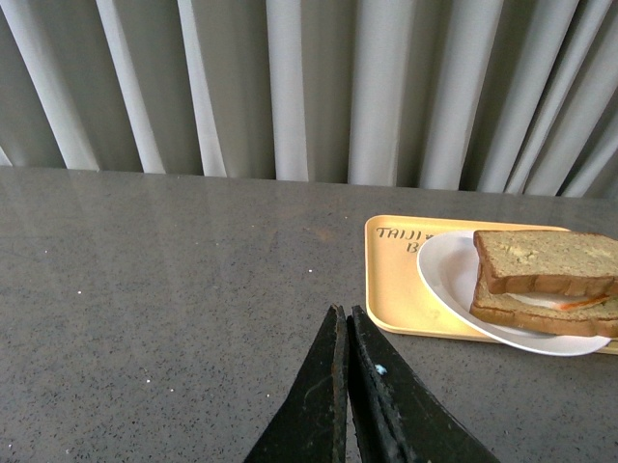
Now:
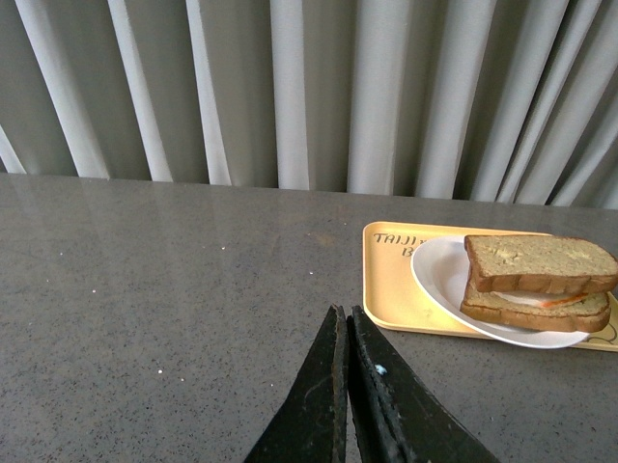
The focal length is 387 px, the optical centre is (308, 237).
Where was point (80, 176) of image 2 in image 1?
[68, 167]
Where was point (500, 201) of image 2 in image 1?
[509, 192]
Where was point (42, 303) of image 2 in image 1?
[24, 305]
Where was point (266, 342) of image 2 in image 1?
[262, 348]
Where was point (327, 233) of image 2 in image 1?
[327, 228]
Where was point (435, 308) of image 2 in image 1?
[443, 309]
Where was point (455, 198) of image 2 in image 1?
[461, 189]
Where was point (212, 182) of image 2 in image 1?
[207, 173]
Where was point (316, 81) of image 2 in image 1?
[314, 65]
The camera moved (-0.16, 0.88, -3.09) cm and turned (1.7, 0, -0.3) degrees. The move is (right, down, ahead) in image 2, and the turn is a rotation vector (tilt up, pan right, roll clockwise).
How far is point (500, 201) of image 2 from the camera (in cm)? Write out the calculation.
In image 1: (509, 192)
Lens distortion: small
Without the rotation = (509, 192) rotated by (-1.7, 0, 0.3) degrees = (509, 205)
Parallax in x = 509 - 500 = 9 px, too small to triangulate
Depth ≈ 70.0 cm
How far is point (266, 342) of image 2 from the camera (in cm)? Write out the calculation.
In image 1: (262, 348)
Lens distortion: small
Without the rotation = (262, 348) rotated by (-1.7, 0, 0.3) degrees = (261, 360)
Parallax in y = 360 - 342 = 18 px
Pixels from centre = 360 - 237 = 123 px
Depth = (focal length × move down - pixels from centre × move ahead) / parallax = (387 × 0.88 - 123 × (-3.09)) / 18 = (340.56 - (-380.07)) / 18 = 720.63 / 18 = 40.0 cm
